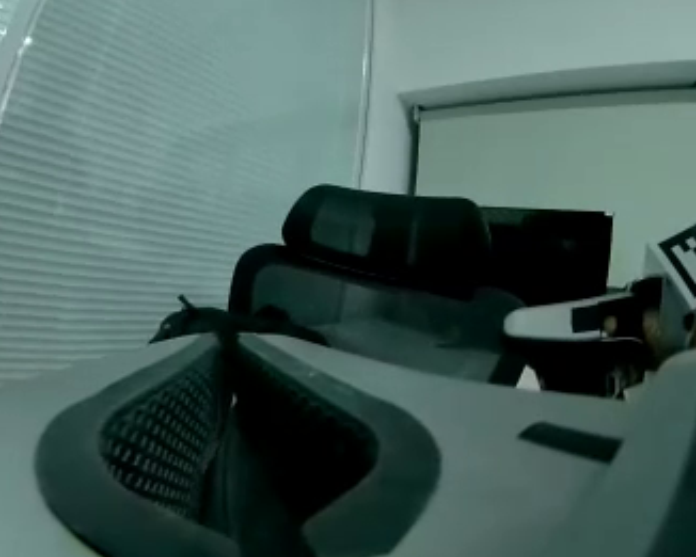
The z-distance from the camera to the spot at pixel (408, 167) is 1628 millimetres.
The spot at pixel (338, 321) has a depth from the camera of 633 millimetres.
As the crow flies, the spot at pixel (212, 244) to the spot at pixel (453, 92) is 1306 millimetres.
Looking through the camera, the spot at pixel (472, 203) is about 568 millimetres away.
